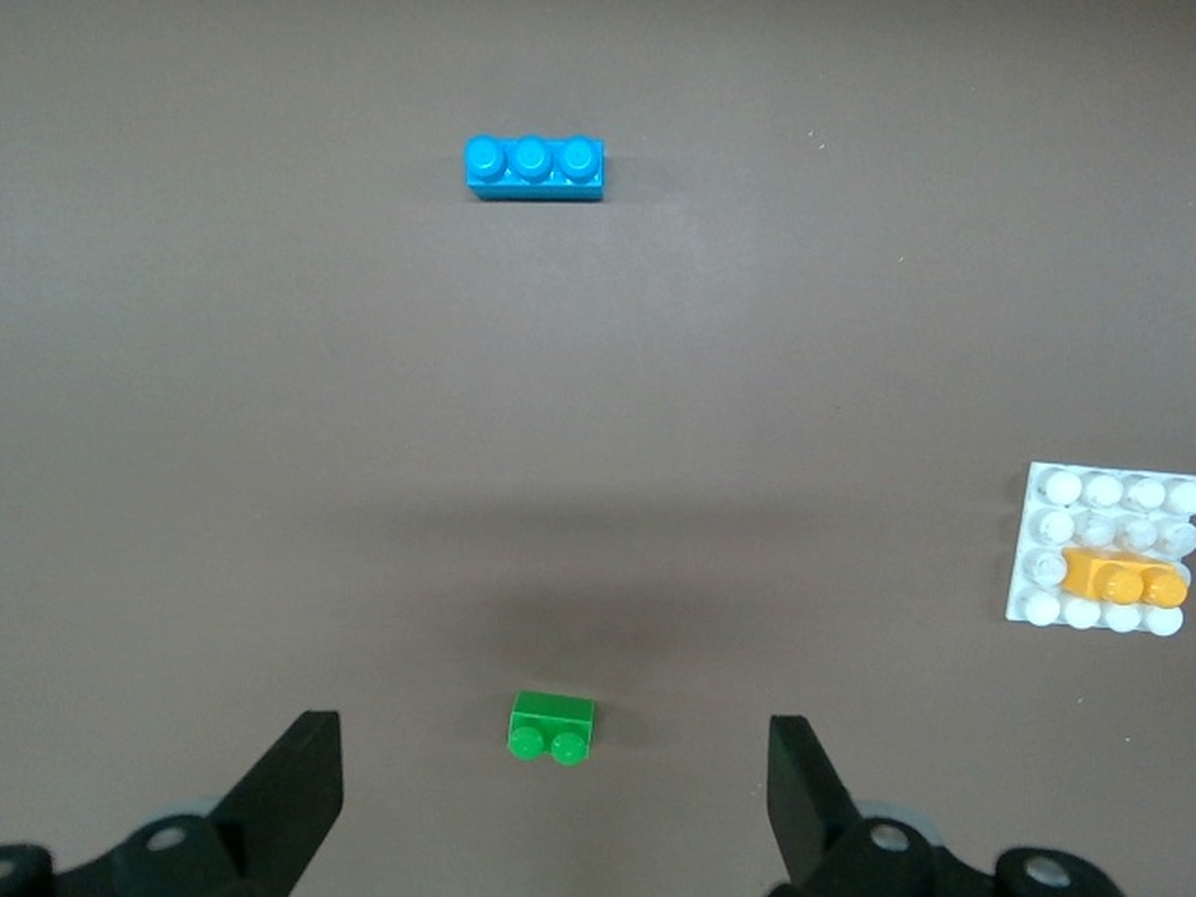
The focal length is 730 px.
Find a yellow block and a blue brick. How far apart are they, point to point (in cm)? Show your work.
Yellow block: pixel (1118, 578), depth ≈ 52.7 cm
Blue brick: pixel (533, 167), depth ≈ 48.5 cm
Gap in the image plane ≈ 51.1 cm
Depth gap = 52.7 - 48.5 = 4.2 cm
Total distance = √(gap in the image plane² + depth gap²) = √(51.1² + 4.2²) = 51.3 cm
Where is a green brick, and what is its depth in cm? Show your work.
Position in the image: (554, 724)
Edges: (511, 723), (591, 734)
Apparent size = √((591 - 511)² + (734 - 723)²) = 81 px
True size ≈ 6.1 cm
Depth = focal length × true size / apparent size = 730 × 6.1 / 81 = 55.0 cm
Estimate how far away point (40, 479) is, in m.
0.57
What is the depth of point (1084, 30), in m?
0.51
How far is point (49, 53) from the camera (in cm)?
52.4
